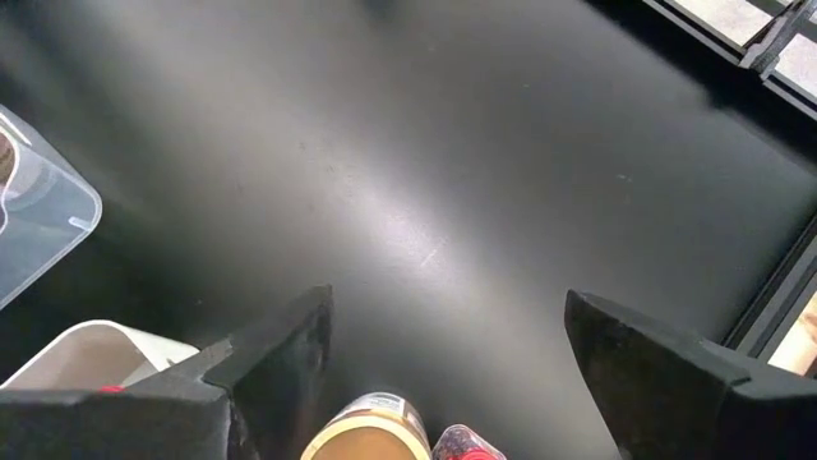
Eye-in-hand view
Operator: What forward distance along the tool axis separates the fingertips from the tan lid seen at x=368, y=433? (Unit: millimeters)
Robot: Around 33 mm.
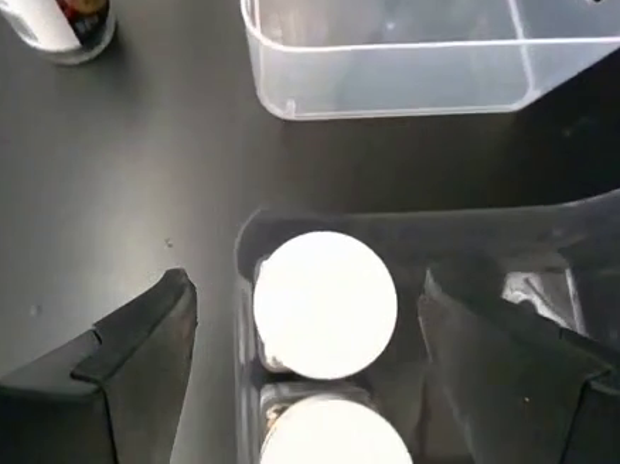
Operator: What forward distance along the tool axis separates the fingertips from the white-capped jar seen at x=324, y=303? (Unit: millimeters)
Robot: Around 29 mm.
